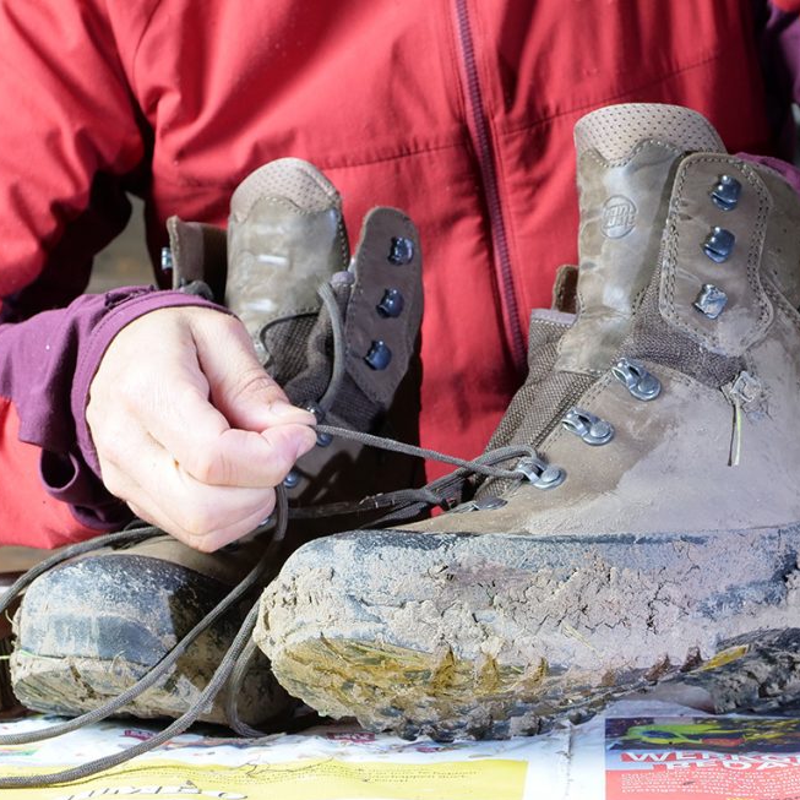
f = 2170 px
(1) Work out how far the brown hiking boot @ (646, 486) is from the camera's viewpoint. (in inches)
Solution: 37.2 inches
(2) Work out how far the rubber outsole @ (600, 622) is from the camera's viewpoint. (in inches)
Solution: 35.1 inches
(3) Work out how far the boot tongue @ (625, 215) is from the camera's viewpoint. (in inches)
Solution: 39.6 inches
